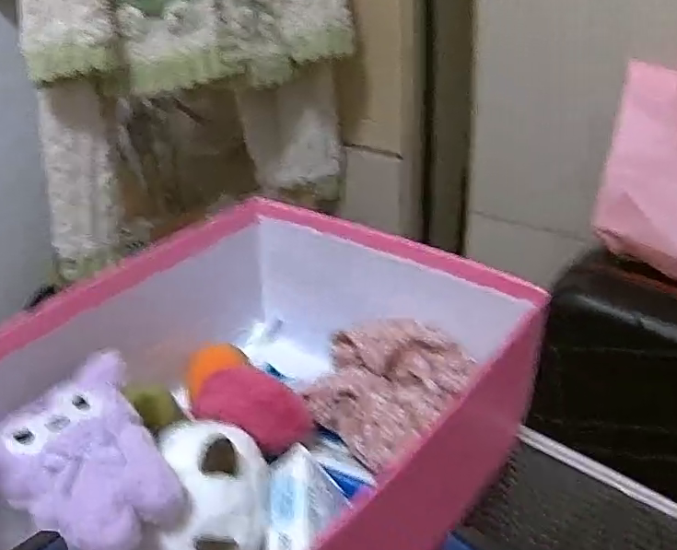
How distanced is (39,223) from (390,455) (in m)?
1.486

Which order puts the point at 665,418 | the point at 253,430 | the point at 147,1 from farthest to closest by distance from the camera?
the point at 147,1, the point at 665,418, the point at 253,430

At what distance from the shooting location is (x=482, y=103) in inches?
42.46

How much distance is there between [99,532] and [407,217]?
3.857 feet

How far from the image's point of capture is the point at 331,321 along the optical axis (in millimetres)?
462

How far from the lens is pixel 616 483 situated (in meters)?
0.387

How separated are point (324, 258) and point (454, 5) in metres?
0.852

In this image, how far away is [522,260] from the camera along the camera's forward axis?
1.145m

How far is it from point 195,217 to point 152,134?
378mm

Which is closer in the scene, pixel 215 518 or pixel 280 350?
pixel 215 518

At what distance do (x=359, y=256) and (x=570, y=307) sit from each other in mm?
557

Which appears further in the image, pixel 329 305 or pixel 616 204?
pixel 616 204

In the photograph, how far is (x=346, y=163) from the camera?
1.398m

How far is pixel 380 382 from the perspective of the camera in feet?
1.261

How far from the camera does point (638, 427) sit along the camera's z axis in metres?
0.878

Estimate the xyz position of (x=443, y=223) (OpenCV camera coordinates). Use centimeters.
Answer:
(22.1, -11.1, 144.1)

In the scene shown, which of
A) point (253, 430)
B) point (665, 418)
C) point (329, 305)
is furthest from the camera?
point (665, 418)

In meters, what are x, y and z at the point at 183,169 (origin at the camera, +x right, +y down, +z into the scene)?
(-0.355, -0.251, 1.574)

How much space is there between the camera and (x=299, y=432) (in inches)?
13.98

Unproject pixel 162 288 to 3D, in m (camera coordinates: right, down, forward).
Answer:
(-0.106, 0.007, 0.407)

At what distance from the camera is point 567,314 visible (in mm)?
895

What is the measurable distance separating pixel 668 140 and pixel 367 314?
2.068 ft

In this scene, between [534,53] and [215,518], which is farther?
[534,53]
